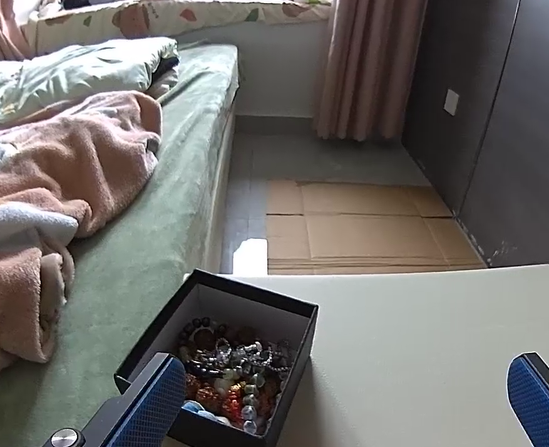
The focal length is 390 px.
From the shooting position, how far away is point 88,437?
71 millimetres

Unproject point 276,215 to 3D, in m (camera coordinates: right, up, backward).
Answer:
(0.006, 0.027, -1.291)

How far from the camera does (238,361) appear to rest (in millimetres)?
261

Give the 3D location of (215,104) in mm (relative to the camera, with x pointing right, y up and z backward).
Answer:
(-147, 281, -886)

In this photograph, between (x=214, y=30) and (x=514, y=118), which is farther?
(x=214, y=30)

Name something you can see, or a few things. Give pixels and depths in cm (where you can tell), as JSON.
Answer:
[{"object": "window seat", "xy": [190, 7]}, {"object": "bed", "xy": [141, 258], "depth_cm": 40.2}, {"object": "black open box", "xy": [241, 441], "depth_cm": 19.8}, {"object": "cream table", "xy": [434, 402], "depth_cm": 26.4}]

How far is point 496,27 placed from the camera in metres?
0.982

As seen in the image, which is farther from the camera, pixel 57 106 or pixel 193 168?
pixel 57 106

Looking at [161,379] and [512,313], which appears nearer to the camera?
[161,379]

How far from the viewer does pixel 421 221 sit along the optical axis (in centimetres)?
128.3

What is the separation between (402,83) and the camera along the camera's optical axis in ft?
5.263

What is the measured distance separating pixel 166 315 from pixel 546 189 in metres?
0.949

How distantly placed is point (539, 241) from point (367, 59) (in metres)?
1.055

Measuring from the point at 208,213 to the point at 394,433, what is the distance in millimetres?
487

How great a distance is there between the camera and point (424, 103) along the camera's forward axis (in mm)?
1558

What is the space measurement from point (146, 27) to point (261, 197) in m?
0.972

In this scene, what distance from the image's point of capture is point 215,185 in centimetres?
90.1

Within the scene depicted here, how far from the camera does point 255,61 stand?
65.05 inches
